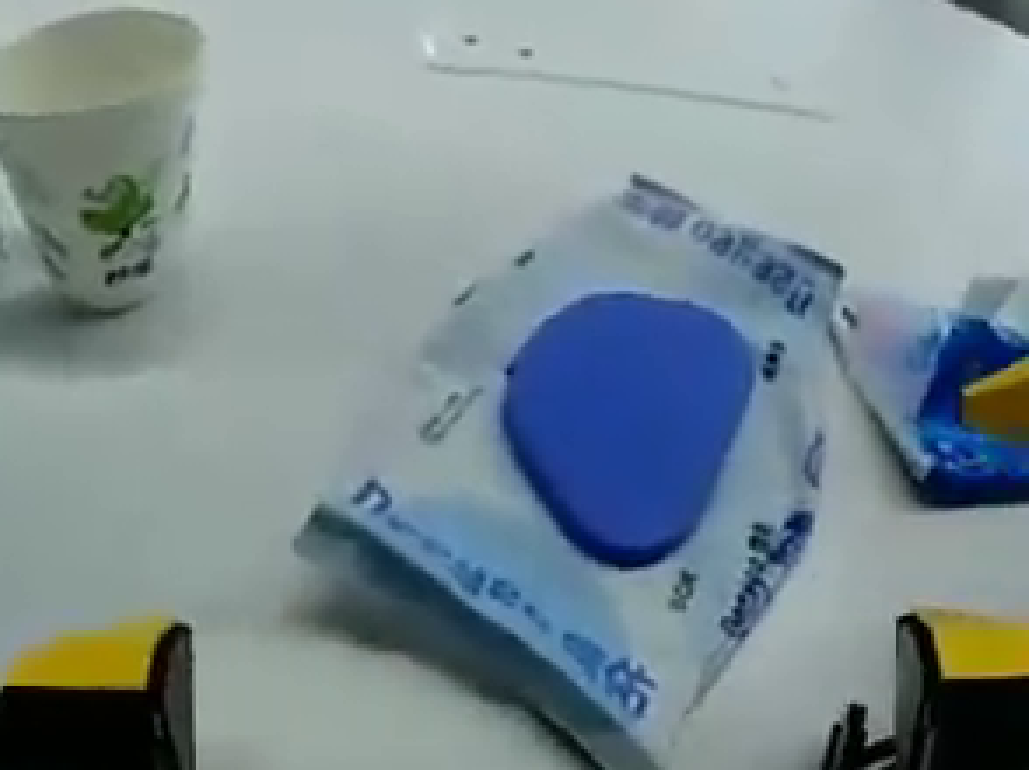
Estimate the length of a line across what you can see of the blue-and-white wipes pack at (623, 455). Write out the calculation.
True size ≈ 13.2 cm
Edge pixels: (436, 332), (793, 567)
Apparent size = √((793 - 436)² + (567 - 332)²) = 427 px
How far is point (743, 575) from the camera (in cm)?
19.8
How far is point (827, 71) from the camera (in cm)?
54.9
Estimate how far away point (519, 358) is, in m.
0.23
